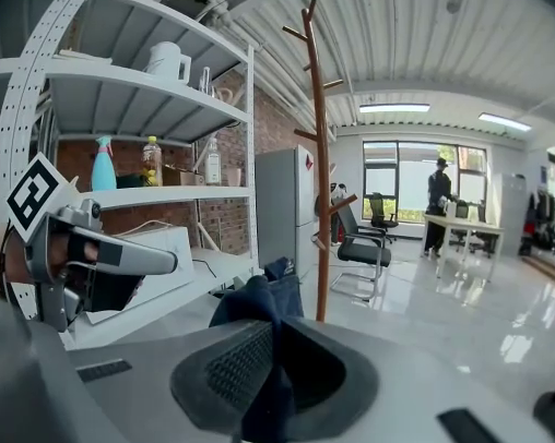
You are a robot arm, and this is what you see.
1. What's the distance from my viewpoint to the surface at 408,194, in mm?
3480 mm
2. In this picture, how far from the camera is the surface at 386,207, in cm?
378.0 cm
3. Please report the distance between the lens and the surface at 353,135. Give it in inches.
156.5 in
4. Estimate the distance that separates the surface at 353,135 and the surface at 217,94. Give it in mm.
4239 mm
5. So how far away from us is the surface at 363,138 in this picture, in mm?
3870 mm
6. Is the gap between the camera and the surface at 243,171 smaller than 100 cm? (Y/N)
N
